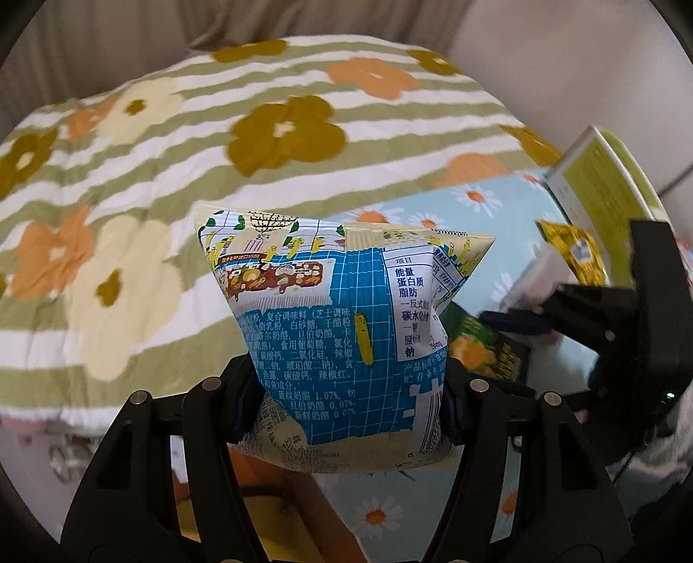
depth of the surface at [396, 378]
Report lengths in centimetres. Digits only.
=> 7.2
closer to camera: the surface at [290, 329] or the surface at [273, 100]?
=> surface at [290, 329]
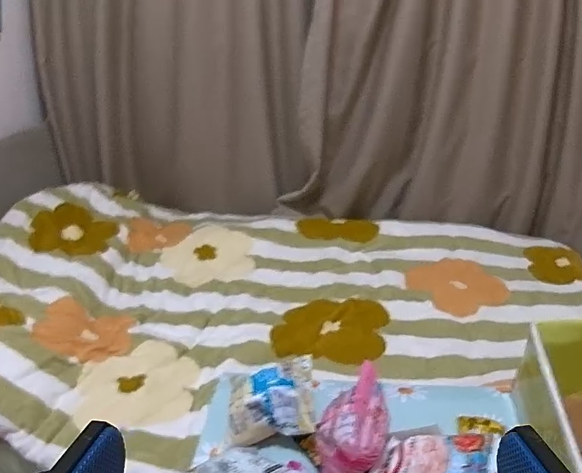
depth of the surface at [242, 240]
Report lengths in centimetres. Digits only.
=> 140.8
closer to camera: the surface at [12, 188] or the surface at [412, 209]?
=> surface at [12, 188]
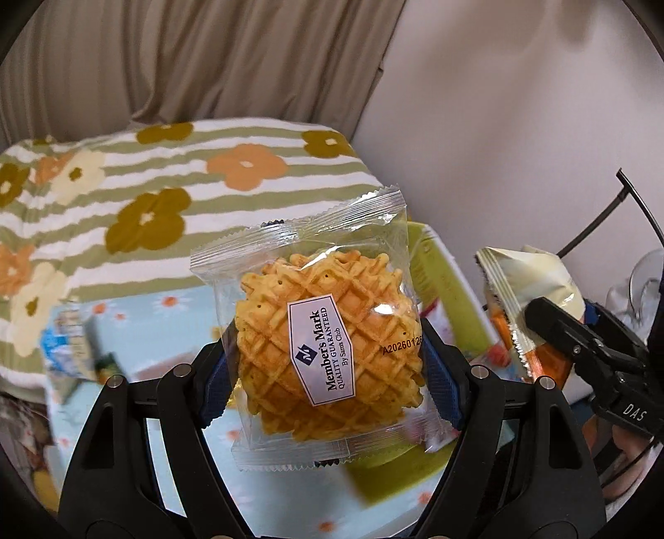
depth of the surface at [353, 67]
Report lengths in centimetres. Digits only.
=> 110.3
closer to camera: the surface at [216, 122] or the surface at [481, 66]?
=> surface at [481, 66]
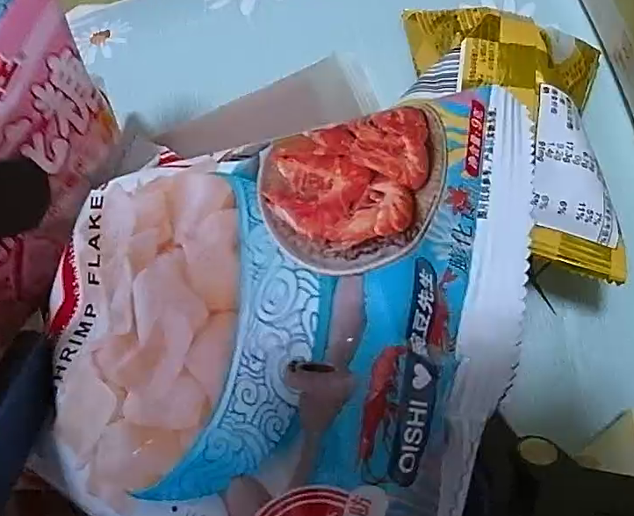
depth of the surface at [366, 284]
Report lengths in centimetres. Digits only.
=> 8.6
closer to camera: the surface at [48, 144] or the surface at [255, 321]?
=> surface at [255, 321]
